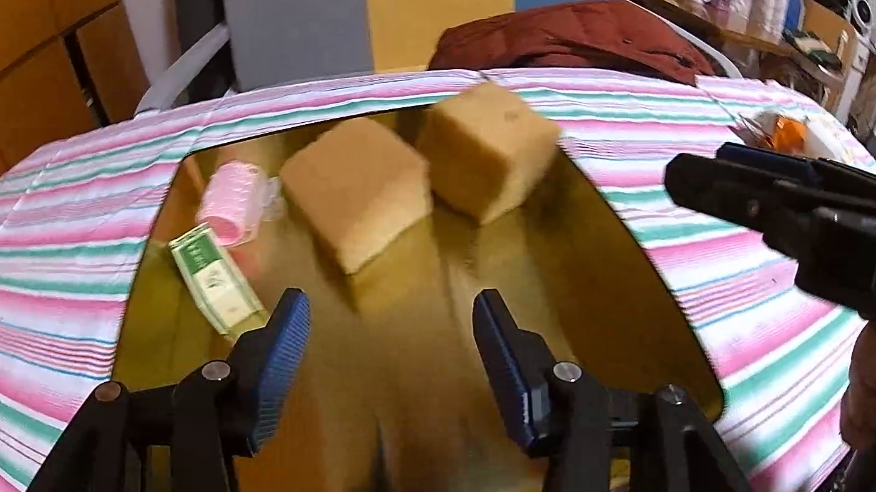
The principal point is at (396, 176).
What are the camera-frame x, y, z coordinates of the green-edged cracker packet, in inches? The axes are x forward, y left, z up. 7.6, 3.7, -2.1
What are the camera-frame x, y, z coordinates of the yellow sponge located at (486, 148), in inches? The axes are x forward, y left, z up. 8.4, -2.2, 1.0
